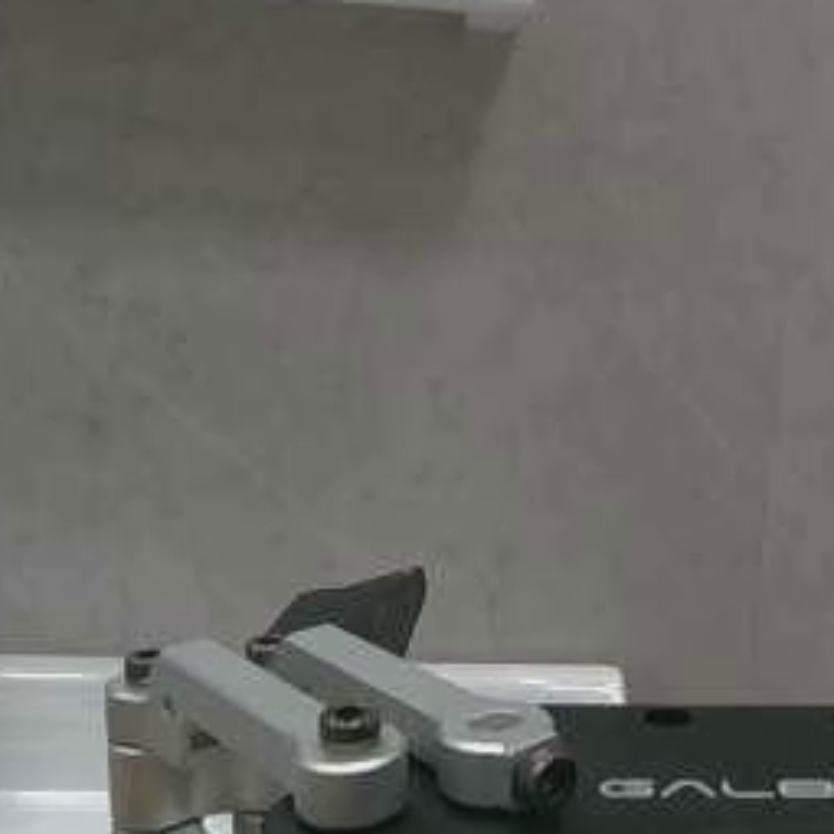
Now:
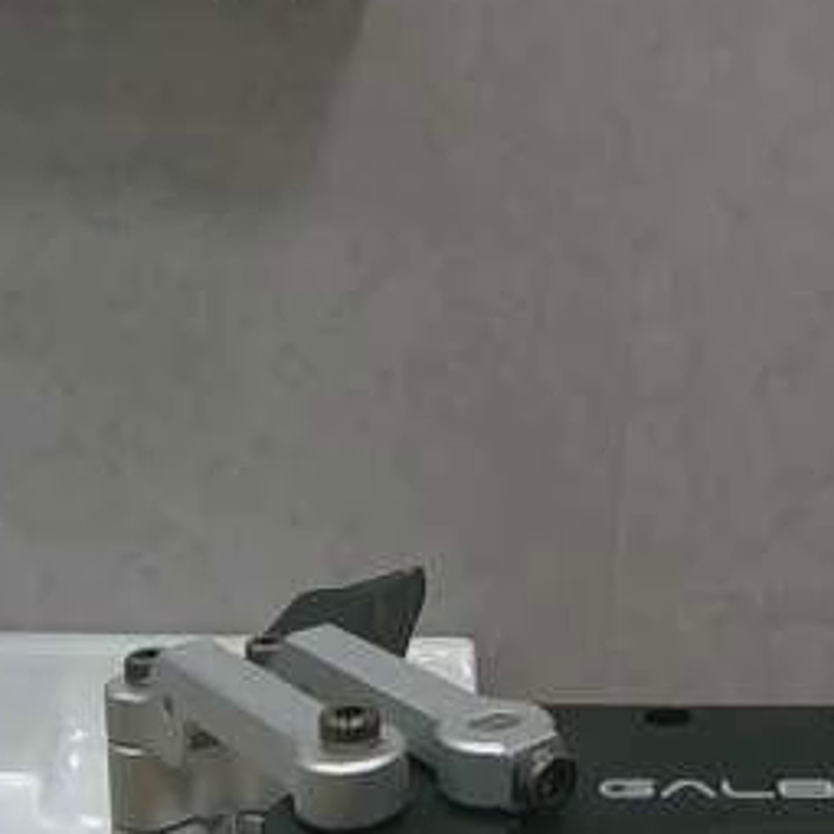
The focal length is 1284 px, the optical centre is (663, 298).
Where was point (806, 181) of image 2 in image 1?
out of view
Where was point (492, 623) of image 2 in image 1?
[634, 651]
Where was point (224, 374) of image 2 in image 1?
[378, 407]
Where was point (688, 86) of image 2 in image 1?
[833, 115]
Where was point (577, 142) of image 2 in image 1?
[722, 173]
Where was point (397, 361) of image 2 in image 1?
[546, 393]
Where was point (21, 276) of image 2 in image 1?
[186, 315]
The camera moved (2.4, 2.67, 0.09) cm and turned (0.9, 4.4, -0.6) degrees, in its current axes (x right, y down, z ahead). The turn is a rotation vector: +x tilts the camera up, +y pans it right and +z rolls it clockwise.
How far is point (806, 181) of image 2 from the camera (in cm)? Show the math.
Match in image 1: out of view, so can't triangulate
Depth by eye ≈ 68.4 cm
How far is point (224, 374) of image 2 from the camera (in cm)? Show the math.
Match in image 1: (378, 407)
Lens distortion: small
With the camera's turn undone = (378, 407) rotated by (-0.9, -4.4, 0.6) degrees = (271, 426)
Disparity in y = 426 - 374 = 52 px
Pixels from centre = 426 - 298 = 128 px
Depth = (focal length · move down - pixels from centre · move ahead) / disparity = (1284 · 2.67 - 128 · 0.09) / 52 = (3428.28 - 11.52) / 52 = 3416.76 / 52 = 65.7 cm
